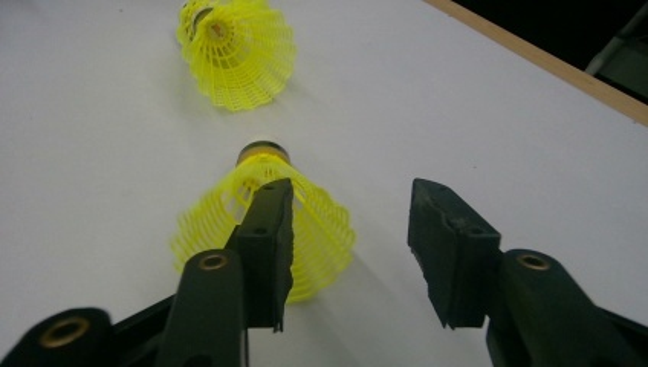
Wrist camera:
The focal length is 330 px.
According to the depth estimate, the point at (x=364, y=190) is 0.185 metres from the camera.
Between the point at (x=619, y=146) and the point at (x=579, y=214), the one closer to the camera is the point at (x=579, y=214).
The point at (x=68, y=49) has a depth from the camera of 0.223 metres.
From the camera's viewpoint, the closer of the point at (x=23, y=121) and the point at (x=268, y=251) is the point at (x=268, y=251).
